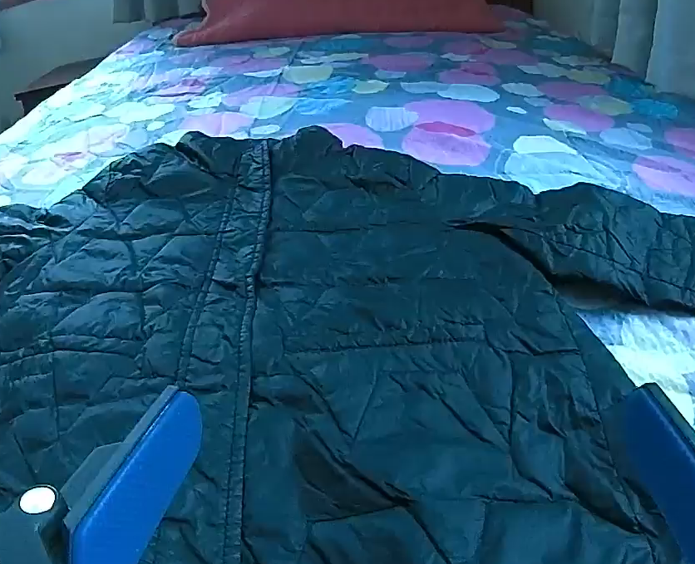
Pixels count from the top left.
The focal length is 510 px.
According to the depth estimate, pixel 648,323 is 0.360m from the camera.
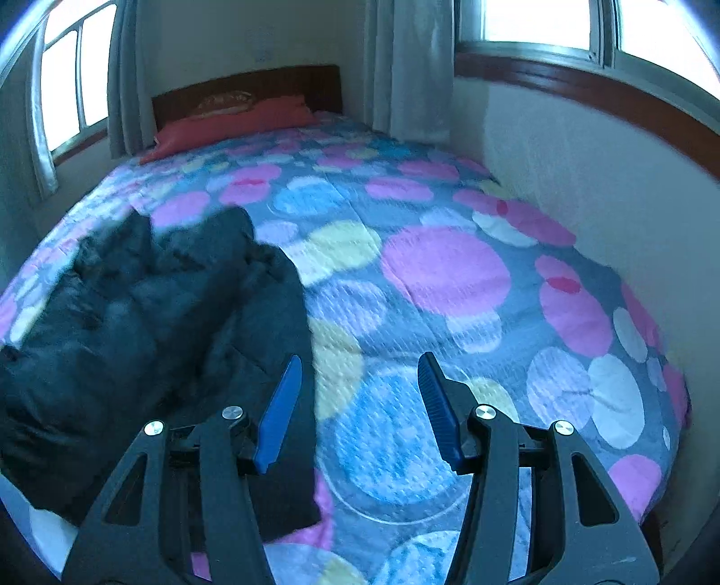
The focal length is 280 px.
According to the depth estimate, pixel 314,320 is 0.271m from the camera.
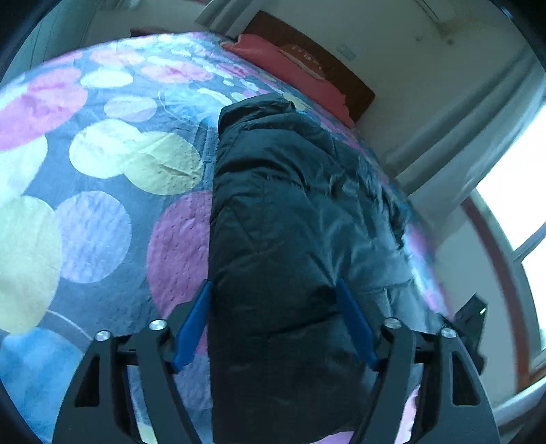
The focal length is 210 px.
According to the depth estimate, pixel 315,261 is 0.119m from the camera.
